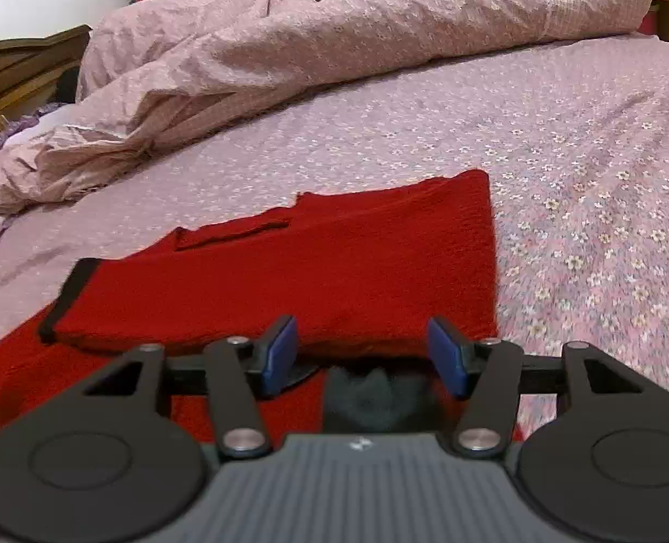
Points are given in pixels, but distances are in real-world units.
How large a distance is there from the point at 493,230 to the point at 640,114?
0.842 feet

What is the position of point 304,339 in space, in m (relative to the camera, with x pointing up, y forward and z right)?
(-0.037, 0.219, -0.017)

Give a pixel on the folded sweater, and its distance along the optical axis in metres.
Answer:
(357,261), 0.262 metres

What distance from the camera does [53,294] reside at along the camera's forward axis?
0.41 meters

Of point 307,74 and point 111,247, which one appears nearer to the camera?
point 111,247

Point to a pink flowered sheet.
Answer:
(627, 218)

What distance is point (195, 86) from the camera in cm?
60.5

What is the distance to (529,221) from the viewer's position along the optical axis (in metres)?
0.26

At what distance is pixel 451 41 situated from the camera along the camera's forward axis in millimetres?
563

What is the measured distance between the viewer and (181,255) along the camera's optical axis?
350mm

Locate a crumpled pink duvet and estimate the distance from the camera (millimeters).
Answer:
(357, 29), 560 millimeters

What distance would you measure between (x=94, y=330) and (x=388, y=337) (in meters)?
0.25

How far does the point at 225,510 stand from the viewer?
0.148ft

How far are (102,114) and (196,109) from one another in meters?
0.23

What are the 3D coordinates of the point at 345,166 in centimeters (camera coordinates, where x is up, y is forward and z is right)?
(11.4, 42.6, 1.1)

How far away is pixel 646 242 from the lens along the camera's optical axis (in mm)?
206

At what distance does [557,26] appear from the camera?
520mm

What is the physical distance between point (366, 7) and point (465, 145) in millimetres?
363

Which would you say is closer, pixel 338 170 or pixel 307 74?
pixel 338 170

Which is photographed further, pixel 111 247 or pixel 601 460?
pixel 111 247
